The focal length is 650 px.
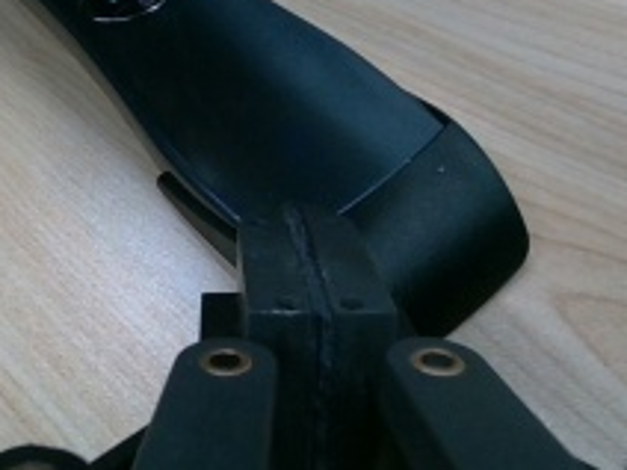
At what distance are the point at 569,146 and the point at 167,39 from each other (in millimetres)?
90

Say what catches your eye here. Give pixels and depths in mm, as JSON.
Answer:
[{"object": "stapler", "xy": [246, 84], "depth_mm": 135}]

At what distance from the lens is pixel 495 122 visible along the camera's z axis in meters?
0.14

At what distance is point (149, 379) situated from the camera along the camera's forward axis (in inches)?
4.61

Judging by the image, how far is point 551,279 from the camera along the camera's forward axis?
4.91 inches

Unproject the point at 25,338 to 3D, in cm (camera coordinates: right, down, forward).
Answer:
(-5.7, 2.1, 12.2)

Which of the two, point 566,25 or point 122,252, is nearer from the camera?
point 122,252

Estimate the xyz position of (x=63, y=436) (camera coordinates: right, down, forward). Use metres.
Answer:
(-0.045, 0.036, 0.112)

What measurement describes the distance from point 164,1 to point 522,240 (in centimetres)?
9.6

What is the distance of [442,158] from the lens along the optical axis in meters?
0.12

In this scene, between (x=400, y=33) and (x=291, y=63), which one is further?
(x=400, y=33)

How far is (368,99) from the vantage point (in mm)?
130

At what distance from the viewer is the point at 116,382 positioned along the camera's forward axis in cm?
11.7

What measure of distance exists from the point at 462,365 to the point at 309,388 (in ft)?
0.06

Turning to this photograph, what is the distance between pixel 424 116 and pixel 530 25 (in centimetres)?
5.3

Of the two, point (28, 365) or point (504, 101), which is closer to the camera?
point (28, 365)

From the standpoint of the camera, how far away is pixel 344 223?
0.09 m

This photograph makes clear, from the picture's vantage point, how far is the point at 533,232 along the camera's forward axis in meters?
0.13
